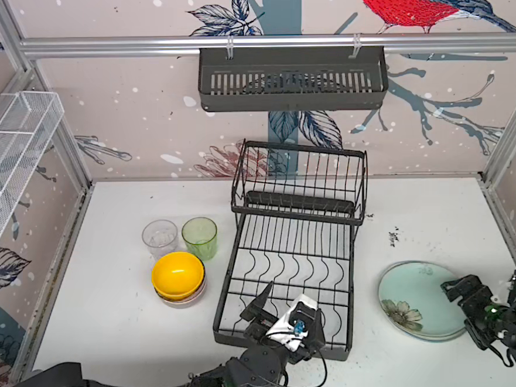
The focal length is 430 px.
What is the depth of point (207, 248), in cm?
99.9
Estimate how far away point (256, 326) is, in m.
0.672
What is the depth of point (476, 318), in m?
0.778
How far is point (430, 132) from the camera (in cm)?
116.4
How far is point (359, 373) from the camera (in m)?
0.884
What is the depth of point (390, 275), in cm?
98.9
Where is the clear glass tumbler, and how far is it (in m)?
(159, 236), 1.068 m
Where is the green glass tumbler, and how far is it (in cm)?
(200, 235), 105.8 cm
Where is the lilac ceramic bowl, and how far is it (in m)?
(195, 295), 0.914 m
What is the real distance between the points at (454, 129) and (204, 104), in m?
0.691
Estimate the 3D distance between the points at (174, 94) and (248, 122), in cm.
20.6
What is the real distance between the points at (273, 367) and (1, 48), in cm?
87.9
